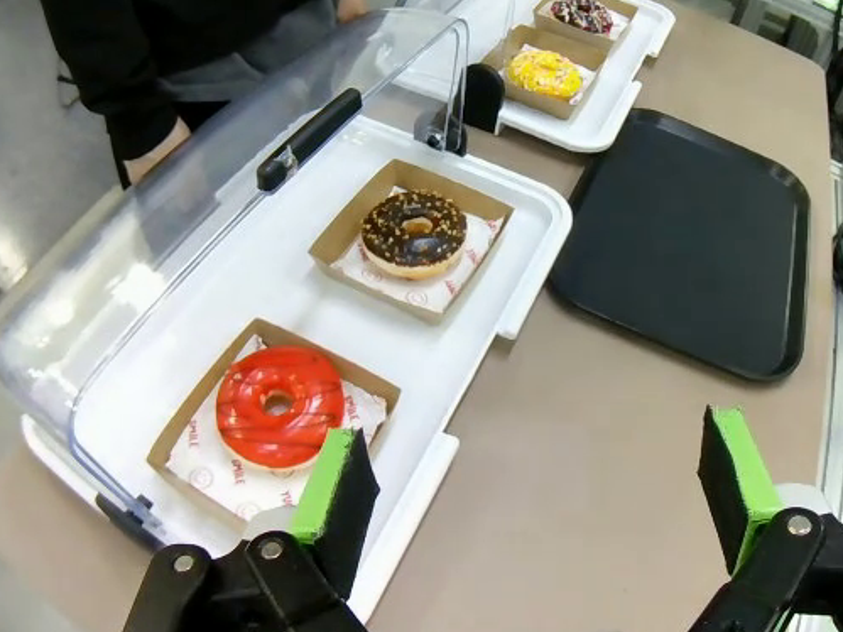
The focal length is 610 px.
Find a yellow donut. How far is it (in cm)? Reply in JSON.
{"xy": [541, 71], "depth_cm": 72.7}
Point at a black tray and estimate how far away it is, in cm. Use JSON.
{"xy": [688, 247], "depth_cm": 61.7}
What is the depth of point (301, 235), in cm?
54.8
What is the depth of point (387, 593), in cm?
35.9
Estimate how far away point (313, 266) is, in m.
0.526
